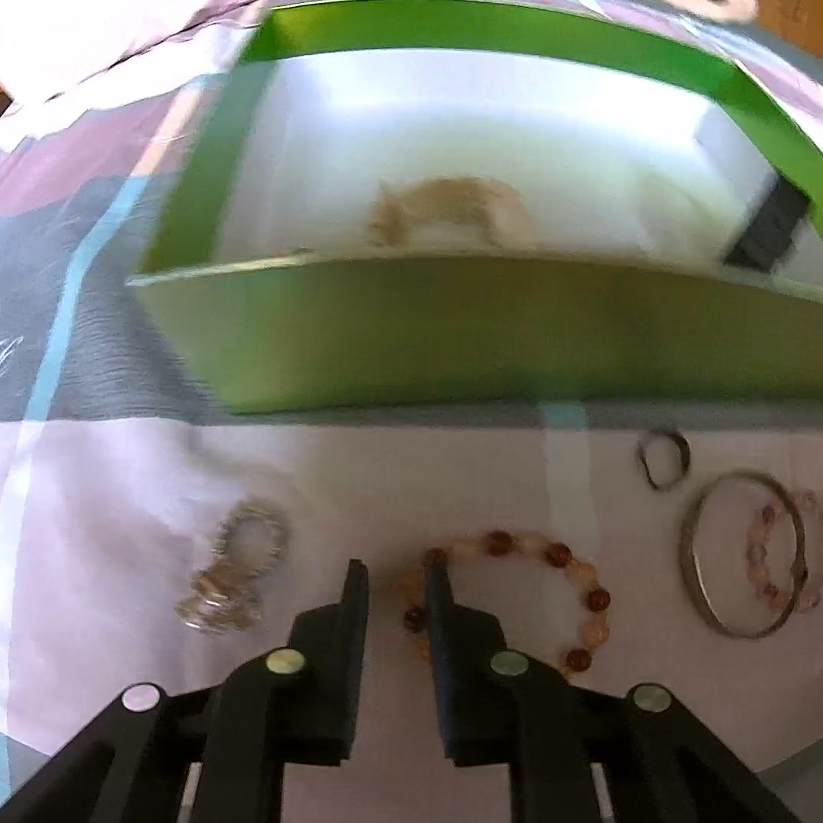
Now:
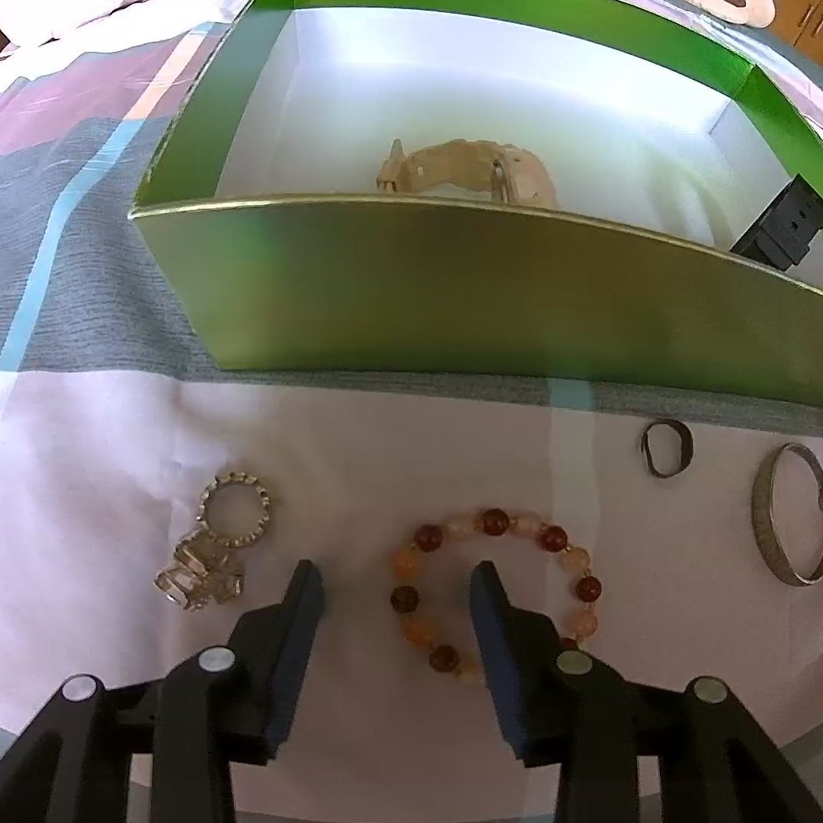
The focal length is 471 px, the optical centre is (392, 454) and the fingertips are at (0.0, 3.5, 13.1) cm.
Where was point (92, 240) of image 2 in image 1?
[107, 296]
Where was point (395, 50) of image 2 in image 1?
[381, 88]
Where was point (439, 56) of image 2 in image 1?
[424, 90]
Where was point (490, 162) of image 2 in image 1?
[473, 198]
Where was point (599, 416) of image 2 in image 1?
[593, 434]
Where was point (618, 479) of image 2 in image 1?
[616, 494]
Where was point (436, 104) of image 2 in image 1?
[421, 138]
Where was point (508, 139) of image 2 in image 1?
[490, 171]
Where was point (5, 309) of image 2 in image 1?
[30, 362]
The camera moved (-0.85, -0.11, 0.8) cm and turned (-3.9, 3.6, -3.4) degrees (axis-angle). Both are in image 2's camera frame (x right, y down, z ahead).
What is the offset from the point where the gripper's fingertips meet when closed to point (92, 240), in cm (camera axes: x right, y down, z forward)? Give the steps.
Match in image 1: (107, 296)
Lens distortion: too large to triangulate
Depth by eye ≈ 15.0 cm
Right of the camera ≈ -12.4 cm
Down from the camera ≈ -8.8 cm
Offset = (right, down, depth) − fingertips = (-12.4, -8.8, 15.0) − (0.0, 3.5, 13.1) = (-12.4, -12.3, 1.9) cm
Would the fingertips close on that exact spot? no
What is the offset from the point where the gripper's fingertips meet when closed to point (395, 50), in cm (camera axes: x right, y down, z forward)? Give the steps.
Match in image 1: (381, 88)
Lens distortion: large, but it has little effect on this depth
Corrected for the turn = (381, 88) rotated by (3.9, -3.6, 3.4) degrees = (374, 32)
Shift in x = 374 − 395 = -21 px
Pixels from centre = 374 − 392 = -18 px
Depth = (focal length × move right − pixels from centre × move ahead) / shift = (471 × (-0.85) − (-18) × 0.8) / (-21) = (-400.35 − (-14.4)) / (-21) = -385.95 / (-21) = 18.4 cm
Right of the camera ≈ 0.2 cm
Down from the camera ≈ -21.8 cm
Offset = (right, down, depth) − fingertips = (0.2, -21.8, 18.4) − (0.0, 3.5, 13.1) = (0.2, -25.3, 5.3) cm
Would the fingertips close on that exact spot? no
